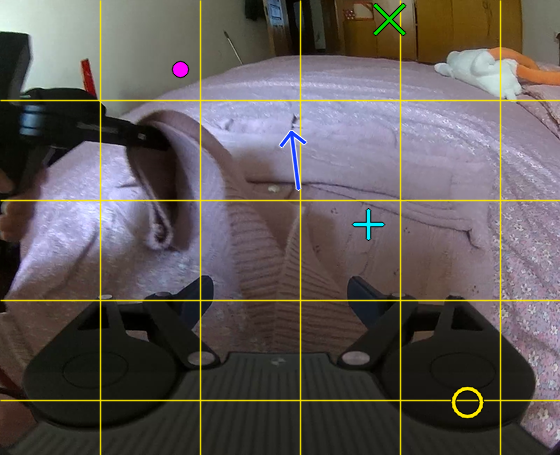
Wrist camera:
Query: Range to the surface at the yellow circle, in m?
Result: Roughly 0.034 metres
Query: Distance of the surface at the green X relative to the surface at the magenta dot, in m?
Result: Roughly 2.114 metres
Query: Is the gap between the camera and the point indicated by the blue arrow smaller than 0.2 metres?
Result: No
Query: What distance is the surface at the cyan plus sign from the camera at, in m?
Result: Roughly 0.240 metres
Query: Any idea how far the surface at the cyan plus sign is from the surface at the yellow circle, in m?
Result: Roughly 0.214 metres
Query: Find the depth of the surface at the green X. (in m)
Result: Roughly 1.874 metres
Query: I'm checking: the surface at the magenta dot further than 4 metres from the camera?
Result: No
